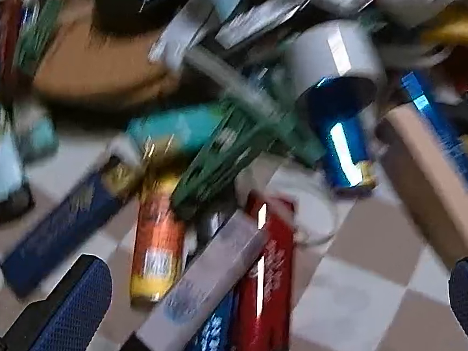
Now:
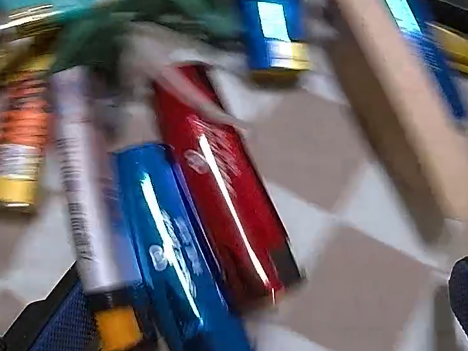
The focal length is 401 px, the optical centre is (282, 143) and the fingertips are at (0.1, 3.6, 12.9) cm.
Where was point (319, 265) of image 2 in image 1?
[394, 322]
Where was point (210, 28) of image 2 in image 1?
[301, 155]
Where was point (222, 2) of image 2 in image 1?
[307, 133]
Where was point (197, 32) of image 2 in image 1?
[289, 155]
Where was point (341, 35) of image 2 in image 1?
[393, 152]
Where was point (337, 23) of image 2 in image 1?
[391, 143]
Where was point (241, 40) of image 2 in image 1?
[321, 161]
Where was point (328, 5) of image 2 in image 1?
[381, 129]
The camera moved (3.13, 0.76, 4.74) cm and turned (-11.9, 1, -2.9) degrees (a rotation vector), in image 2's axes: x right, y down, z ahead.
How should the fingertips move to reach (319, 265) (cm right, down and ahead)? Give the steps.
Same point in image 1: (394, 322)
Lens distortion: too large to triangulate
Depth ≈ 11.8 cm
Right of the camera = (x - centre x) · depth / focal length = (319 - 282) · 11.8 / 401 = 1.1 cm
Down from the camera = (y - centre y) · depth / focal length = (265 - 143) · 11.8 / 401 = 3.6 cm
Offset = (right, down, depth) - fingertips = (1.1, 3.6, 11.8) - (0.1, 3.6, 12.9) = (1.0, 0.0, -1.1) cm
Is that point where the fingertips would close? yes
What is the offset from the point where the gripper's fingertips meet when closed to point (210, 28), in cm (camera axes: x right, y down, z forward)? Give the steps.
Same point in image 1: (301, 155)
Lens distortion: small
With the camera's turn undone = (301, 155) rotated by (11.9, -1, 2.9) degrees = (296, 72)
Shift in x = 296 - 210 = 86 px
Pixels from centre = 296 - 282 = 14 px
Depth = (focal length · move right - pixels from centre · move ahead) / shift = (401 · 3.13 - 14 · 4.74) / 86 = (1255.13 - 66.36) / 86 = 1188.77 / 86 = 13.8 cm
Right of the camera ≈ -2.6 cm
Down from the camera ≈ -4.1 cm
Offset = (right, down, depth) - fingertips = (-2.6, -4.1, 13.8) - (0.1, 3.6, 12.9) = (-2.7, -7.7, 0.9) cm
Is that point where the fingertips would close? no
